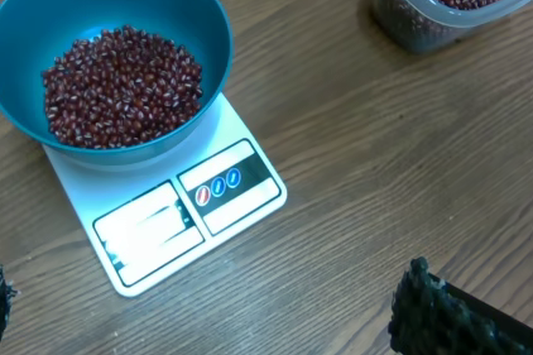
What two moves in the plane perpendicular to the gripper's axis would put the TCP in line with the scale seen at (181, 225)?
Left: 0.8 inches, down: 4.8 inches
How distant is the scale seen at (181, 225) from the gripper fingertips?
Roughly 8.6 inches
